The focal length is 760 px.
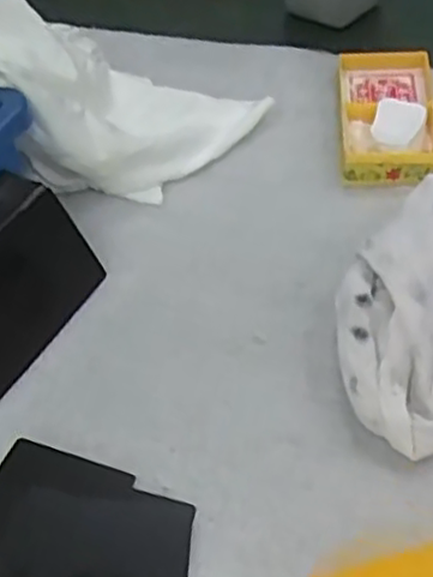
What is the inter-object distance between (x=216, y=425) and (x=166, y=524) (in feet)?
0.15

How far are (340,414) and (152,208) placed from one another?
0.16 m

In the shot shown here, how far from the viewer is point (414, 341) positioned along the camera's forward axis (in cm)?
30.8

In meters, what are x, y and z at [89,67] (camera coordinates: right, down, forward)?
(-0.071, -0.122, 0.430)

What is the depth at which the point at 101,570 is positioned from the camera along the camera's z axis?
0.27 metres

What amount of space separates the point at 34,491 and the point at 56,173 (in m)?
0.19

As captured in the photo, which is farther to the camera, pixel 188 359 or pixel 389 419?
pixel 188 359

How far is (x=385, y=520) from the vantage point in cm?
27.4

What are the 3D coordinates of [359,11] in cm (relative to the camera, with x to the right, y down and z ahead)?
(9.9, -19.2, 53.7)

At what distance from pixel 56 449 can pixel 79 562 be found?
0.05 meters

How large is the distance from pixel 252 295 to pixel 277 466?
0.09 m

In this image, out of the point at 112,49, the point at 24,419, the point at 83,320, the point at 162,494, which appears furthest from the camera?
the point at 112,49

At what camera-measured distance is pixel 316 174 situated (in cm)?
42.1

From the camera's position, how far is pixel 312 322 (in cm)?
34.6

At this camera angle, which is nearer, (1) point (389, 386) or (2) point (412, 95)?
(1) point (389, 386)

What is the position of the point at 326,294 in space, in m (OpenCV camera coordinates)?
(0.052, 0.003, 0.361)

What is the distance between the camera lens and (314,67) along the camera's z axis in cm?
48.7

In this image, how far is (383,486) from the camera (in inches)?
11.15

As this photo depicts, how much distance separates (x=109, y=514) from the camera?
282mm

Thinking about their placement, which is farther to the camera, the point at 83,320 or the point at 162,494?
the point at 83,320

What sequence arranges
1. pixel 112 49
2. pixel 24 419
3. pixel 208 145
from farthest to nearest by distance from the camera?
pixel 112 49, pixel 208 145, pixel 24 419

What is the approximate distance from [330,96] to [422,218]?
14.5 centimetres

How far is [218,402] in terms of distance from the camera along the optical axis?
31.4 centimetres
